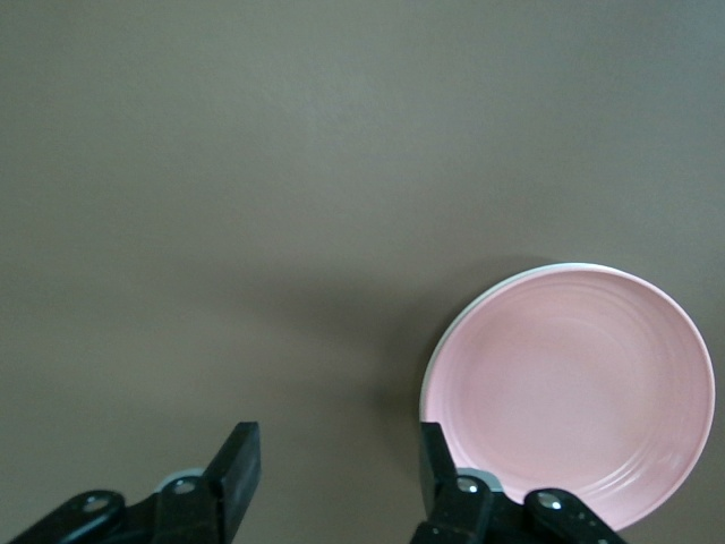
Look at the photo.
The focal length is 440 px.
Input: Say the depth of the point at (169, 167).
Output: 28.3 cm.
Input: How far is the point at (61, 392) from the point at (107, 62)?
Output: 22.5 cm.
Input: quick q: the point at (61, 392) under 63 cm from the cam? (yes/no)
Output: Yes.
